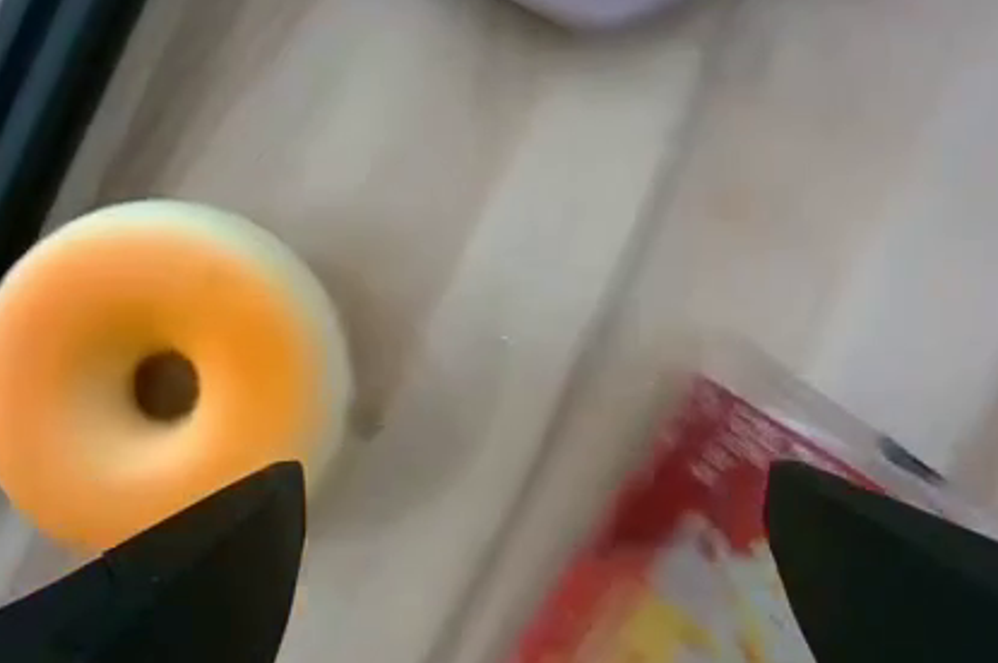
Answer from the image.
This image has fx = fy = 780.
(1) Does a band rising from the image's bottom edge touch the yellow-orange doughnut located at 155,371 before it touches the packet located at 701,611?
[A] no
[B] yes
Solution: A
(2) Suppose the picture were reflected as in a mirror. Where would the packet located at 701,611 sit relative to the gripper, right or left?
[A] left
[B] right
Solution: A
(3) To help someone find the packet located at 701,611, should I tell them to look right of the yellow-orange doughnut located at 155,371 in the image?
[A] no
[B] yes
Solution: B
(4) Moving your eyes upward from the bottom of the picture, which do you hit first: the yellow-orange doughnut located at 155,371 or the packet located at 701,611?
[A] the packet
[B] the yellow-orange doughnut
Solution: A
